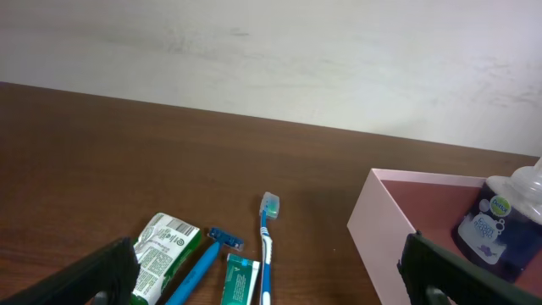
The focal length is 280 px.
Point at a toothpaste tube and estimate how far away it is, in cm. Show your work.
Position in the image: (243, 268)
Edges: (226, 279), (254, 283)
Apparent size = sqrt((254 - 226)^2 + (283 - 279)^2) = 28 px
Actual size: about 2.7 cm
Distance from the camera = focal length * actual size / apparent size = 280 * 2.7 / 28 = 27.0 cm
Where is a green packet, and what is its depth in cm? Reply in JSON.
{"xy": [168, 240], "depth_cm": 25.8}
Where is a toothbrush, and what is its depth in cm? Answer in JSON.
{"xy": [269, 204], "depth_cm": 35.6}
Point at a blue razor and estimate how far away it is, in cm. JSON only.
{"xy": [224, 238], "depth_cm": 30.0}
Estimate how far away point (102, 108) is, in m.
0.540
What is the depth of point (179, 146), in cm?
46.6
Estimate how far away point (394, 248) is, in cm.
25.9
